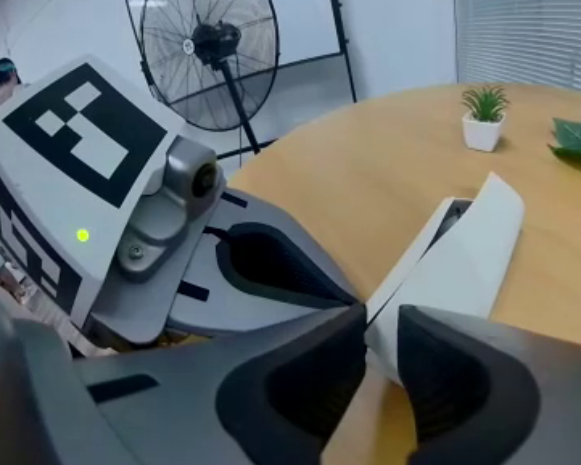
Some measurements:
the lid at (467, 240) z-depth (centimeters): 13.1
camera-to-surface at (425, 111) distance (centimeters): 41.6
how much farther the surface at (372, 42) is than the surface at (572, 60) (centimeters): 88.0
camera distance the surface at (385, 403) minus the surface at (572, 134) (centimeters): -4.2
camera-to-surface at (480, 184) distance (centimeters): 22.1
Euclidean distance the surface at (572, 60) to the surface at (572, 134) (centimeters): 60.0
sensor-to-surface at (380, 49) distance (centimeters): 118.2
